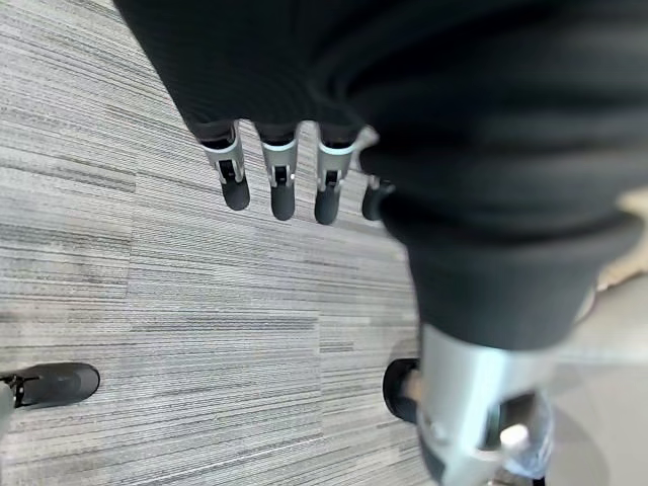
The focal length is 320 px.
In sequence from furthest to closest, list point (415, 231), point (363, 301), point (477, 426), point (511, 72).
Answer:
point (363, 301), point (477, 426), point (415, 231), point (511, 72)

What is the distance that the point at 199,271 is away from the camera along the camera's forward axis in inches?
25.59

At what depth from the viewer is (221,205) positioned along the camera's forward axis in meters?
0.701

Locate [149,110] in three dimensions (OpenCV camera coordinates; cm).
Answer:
(-36.7, -30.5, 64.4)

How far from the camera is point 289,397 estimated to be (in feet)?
2.384

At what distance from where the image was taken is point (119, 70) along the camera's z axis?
24.55 inches

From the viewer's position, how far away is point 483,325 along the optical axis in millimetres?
72

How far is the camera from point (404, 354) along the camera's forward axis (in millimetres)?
982

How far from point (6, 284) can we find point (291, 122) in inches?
24.60

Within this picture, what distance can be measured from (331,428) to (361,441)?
0.111 metres

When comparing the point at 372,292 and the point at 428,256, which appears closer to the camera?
the point at 428,256

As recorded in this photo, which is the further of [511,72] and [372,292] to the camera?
[372,292]

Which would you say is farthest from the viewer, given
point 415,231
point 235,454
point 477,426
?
point 235,454

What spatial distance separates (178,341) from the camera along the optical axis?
609 millimetres

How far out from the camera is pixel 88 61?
23.41 inches

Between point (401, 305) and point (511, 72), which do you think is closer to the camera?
point (511, 72)

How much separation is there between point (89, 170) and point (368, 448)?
88.7 cm

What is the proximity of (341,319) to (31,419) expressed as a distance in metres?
0.617

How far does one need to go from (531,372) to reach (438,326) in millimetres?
29

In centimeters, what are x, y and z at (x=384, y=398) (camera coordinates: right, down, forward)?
(15.1, 38.9, 90.4)

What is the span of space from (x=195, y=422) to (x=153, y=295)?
10.05 inches

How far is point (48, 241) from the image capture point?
518 millimetres

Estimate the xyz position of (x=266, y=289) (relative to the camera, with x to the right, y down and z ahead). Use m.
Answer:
(-0.149, 0.064, 0.733)
